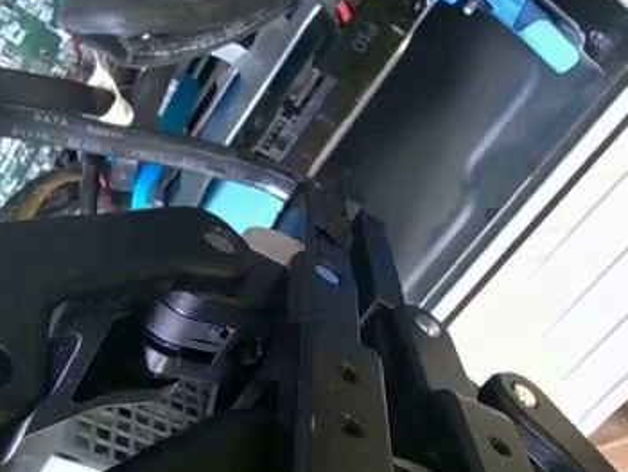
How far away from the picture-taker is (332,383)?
0.088 m

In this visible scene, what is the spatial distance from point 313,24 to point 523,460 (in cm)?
11.6

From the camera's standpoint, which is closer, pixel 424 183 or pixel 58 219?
pixel 58 219

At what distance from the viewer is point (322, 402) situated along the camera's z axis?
83 millimetres

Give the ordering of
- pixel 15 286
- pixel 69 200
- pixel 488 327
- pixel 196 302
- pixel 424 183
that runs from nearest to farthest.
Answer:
1. pixel 15 286
2. pixel 196 302
3. pixel 424 183
4. pixel 69 200
5. pixel 488 327

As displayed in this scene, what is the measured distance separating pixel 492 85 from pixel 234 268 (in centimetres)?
14.6

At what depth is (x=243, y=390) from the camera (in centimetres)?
10.9

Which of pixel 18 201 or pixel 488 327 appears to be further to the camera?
pixel 488 327

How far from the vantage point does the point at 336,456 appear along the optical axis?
0.076m

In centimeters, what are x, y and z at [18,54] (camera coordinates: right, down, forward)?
(-11.6, -7.1, 28.1)

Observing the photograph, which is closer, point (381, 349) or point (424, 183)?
point (381, 349)

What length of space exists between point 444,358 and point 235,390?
0.109 feet

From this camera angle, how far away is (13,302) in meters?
0.077

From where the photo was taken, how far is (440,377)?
10.7cm

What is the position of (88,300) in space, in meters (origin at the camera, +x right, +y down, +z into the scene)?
(-0.028, 0.008, 0.087)

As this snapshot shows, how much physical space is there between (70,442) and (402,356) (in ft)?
0.436

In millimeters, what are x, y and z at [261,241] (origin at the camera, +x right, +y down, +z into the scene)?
(-9, 1, 123)

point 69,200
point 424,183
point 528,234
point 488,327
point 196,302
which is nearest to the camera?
point 196,302

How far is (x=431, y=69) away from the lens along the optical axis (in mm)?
258

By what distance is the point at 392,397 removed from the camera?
0.362 feet

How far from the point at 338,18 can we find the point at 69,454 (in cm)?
14.2

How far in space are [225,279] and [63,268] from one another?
2.5 centimetres

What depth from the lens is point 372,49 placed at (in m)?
0.163
